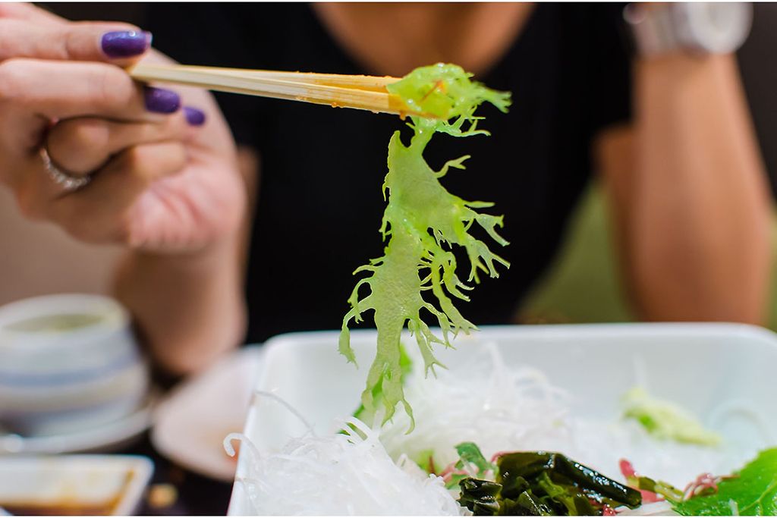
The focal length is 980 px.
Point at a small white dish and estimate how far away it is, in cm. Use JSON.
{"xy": [208, 414], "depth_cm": 52.2}
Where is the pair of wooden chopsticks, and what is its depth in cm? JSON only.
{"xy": [285, 86], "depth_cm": 35.2}
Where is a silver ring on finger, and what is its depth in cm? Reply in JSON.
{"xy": [63, 175], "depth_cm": 41.7}
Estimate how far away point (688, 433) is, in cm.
41.0
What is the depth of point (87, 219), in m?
0.436
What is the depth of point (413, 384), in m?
0.399
